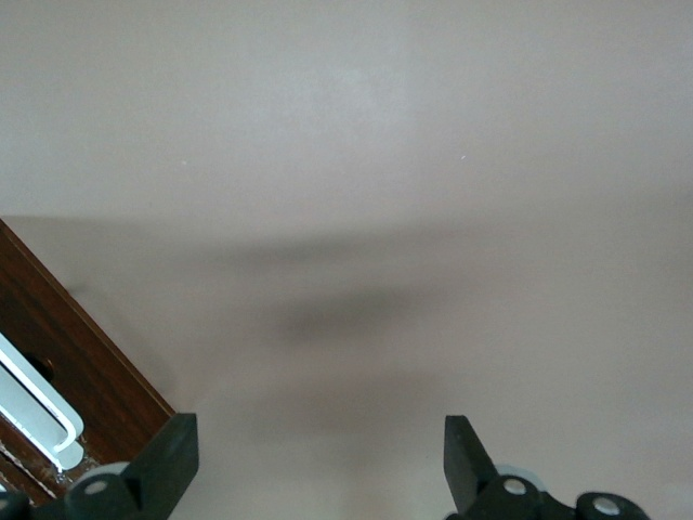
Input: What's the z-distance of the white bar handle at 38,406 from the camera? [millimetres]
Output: 400 millimetres
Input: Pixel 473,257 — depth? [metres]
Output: 0.545 metres
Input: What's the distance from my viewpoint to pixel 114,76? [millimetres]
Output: 475 millimetres
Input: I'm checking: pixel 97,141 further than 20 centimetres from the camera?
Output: yes
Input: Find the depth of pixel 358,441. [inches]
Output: 24.4 inches
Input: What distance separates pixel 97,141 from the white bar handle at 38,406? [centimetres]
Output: 29.8 centimetres
